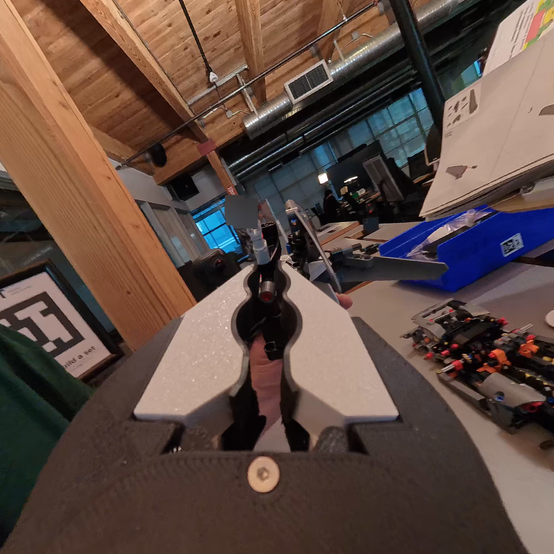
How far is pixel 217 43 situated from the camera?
358.9cm

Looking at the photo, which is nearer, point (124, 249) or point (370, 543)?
point (370, 543)

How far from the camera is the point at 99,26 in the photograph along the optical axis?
2572 millimetres

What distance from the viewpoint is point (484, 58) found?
4990mm

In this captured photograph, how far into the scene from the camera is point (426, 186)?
2.831 metres

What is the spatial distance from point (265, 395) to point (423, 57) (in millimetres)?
1143

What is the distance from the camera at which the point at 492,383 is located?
25.4 centimetres

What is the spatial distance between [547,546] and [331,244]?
1.660m

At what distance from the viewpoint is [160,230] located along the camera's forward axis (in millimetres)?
4406

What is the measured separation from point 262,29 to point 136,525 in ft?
16.569

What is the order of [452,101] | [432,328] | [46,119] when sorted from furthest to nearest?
[46,119] → [452,101] → [432,328]

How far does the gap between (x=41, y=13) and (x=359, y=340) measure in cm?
360.3

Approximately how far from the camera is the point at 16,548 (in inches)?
1.55

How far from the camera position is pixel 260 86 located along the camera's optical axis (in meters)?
4.407

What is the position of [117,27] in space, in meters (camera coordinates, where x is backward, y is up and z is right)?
(-2.261, 2.032, -1.317)

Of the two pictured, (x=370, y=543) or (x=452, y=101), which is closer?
(x=370, y=543)

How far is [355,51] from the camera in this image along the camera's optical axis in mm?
4381

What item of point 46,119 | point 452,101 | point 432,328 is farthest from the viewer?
point 46,119

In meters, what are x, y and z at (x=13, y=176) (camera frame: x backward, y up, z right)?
(-0.640, 0.242, -0.645)

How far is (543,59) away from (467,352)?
34.2 cm

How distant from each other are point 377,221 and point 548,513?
141.0 cm

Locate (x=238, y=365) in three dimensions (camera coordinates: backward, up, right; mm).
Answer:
(-74, -26, -11)
